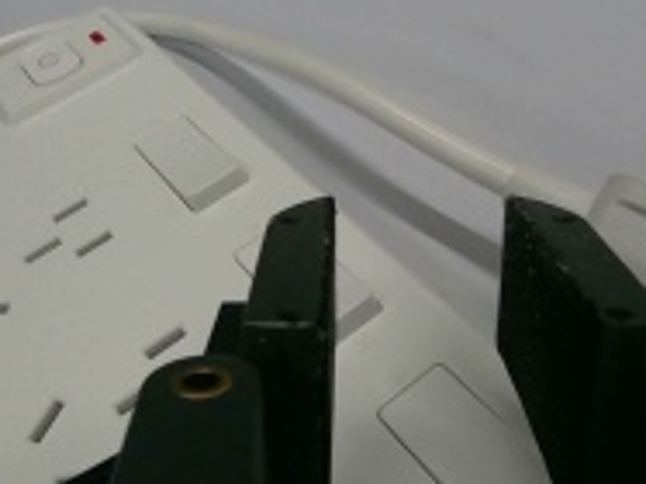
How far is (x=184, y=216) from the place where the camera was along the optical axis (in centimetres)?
15.2

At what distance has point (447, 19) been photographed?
0.220 metres

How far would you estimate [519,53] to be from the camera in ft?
0.673

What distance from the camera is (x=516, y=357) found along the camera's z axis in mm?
113

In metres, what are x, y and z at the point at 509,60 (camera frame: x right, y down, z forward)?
(0.052, -0.050, 0.204)

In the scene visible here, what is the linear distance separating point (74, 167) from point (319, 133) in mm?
64

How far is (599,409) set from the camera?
72mm

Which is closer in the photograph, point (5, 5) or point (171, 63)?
point (171, 63)

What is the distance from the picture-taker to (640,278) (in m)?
0.119

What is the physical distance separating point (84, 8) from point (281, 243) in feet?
0.658

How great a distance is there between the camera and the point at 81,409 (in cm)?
12.8

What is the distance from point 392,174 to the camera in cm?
18.5

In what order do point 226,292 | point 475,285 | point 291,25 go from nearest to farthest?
point 226,292 → point 475,285 → point 291,25

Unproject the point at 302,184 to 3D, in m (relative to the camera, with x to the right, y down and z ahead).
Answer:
(-0.004, -0.012, 0.153)

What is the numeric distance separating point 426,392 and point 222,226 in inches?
2.12

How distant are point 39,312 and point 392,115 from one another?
0.081 m

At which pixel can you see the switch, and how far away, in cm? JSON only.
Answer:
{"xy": [39, 70], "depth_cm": 19.1}

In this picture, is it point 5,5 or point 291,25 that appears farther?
point 5,5
